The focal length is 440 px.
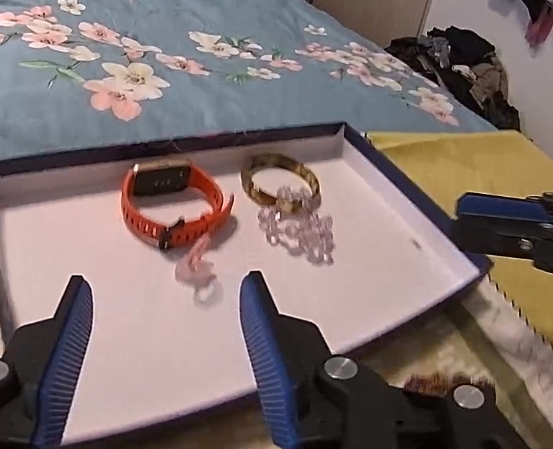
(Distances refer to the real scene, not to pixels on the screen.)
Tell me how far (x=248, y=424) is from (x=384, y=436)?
147 mm

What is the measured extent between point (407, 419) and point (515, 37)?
1930 mm

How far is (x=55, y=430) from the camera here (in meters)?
0.072

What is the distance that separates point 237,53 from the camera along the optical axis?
2.713 ft

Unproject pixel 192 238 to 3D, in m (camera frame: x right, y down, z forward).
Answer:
(-0.051, 0.009, 0.269)

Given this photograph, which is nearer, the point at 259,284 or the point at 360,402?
the point at 360,402

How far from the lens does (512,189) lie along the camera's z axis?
1.510ft

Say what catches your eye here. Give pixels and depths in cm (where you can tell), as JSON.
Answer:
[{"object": "shallow white-lined box tray", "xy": [82, 256], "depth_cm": 24.1}, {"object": "blue floral quilt", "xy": [32, 32], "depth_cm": 54.2}, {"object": "orange watch", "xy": [176, 205], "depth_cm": 29.6}, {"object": "gold bangle", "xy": [280, 180]}, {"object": "clear bead bracelet", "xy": [298, 230]}]

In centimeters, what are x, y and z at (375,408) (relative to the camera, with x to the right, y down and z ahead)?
(1.9, 3.3, 7.5)

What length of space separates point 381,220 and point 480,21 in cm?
178.0

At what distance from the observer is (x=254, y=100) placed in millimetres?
614

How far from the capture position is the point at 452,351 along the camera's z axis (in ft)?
0.878

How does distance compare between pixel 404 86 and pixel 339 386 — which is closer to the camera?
pixel 339 386

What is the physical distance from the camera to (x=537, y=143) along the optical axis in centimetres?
156.3

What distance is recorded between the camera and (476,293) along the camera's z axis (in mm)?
316

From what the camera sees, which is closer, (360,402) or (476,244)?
(360,402)

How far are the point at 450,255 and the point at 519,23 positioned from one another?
1.690 m

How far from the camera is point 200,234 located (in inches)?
10.66
